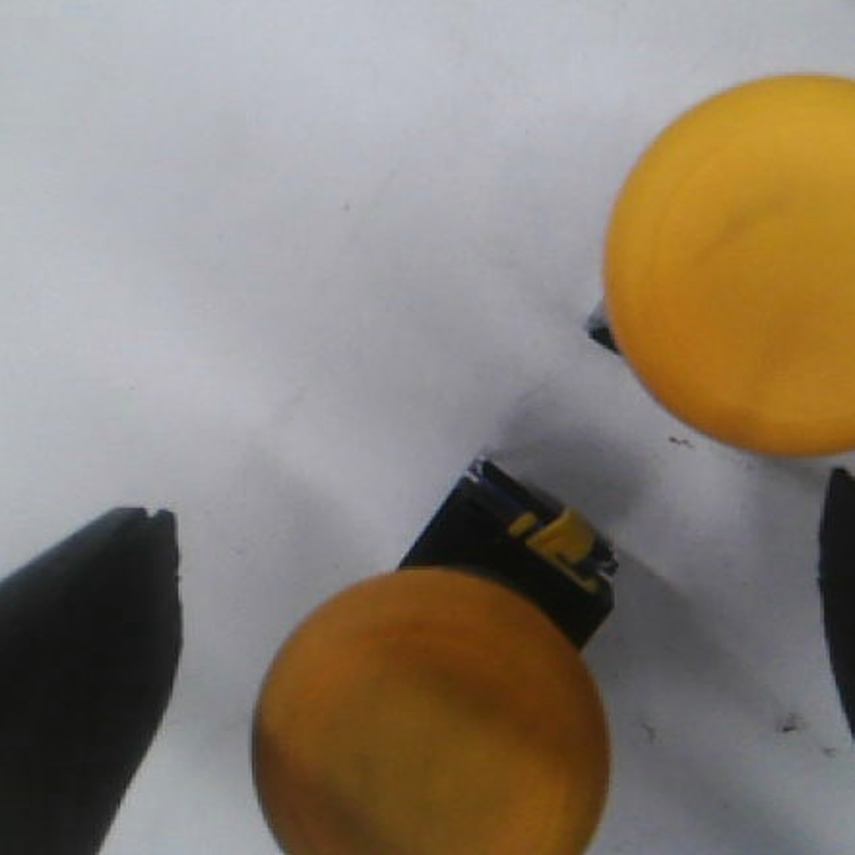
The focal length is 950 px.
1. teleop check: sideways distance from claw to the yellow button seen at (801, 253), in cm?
3.1 cm right
